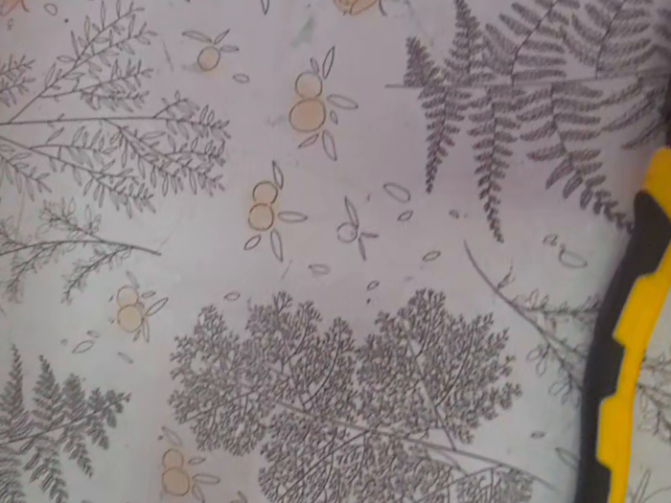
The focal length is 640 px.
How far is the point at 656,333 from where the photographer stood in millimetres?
215

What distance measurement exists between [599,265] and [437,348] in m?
0.056

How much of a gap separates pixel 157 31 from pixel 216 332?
0.110m

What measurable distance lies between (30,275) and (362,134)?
14.0 centimetres

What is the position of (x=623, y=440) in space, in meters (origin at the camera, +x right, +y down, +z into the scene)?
(0.084, 0.053, 0.196)

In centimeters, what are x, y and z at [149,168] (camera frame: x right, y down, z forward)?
(-7.3, -2.9, 24.8)

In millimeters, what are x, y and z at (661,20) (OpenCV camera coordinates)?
(100, -65, 230)

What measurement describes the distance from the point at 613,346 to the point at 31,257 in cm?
21.2

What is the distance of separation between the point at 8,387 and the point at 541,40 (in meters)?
0.229

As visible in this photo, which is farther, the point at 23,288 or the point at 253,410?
the point at 23,288

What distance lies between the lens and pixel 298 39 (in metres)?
0.246

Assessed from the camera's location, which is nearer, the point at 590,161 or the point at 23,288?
the point at 590,161

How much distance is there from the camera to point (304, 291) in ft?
0.761

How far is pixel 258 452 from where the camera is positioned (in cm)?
22.6

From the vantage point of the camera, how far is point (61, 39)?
26.1cm

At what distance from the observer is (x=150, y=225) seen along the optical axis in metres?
0.244

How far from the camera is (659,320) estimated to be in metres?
0.216

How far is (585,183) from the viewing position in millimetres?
225

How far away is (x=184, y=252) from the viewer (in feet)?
0.790

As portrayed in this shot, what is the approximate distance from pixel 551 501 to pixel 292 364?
96mm
